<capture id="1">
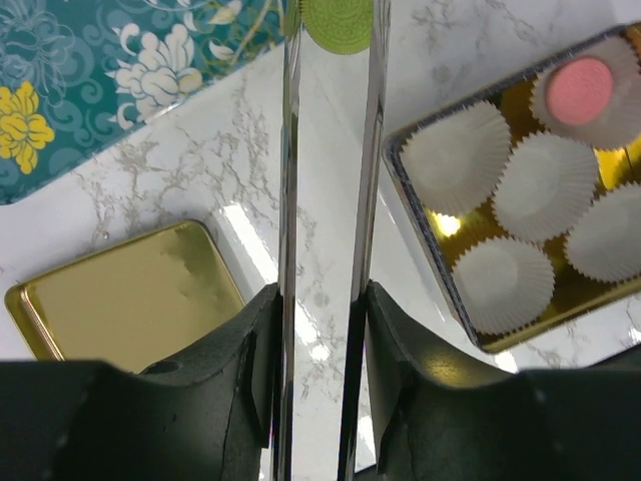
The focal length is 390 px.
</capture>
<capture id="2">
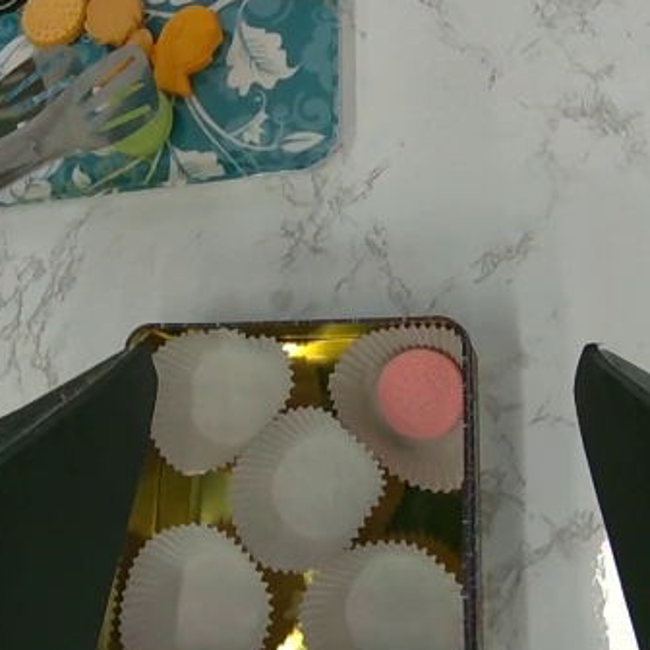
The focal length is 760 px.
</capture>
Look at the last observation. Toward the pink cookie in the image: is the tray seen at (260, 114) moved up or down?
down
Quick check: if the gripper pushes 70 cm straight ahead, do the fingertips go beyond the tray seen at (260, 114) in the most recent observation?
yes
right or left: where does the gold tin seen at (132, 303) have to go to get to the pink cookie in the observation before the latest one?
right
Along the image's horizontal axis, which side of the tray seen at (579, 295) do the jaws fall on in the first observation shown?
left
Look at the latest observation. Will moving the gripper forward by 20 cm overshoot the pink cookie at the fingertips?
yes
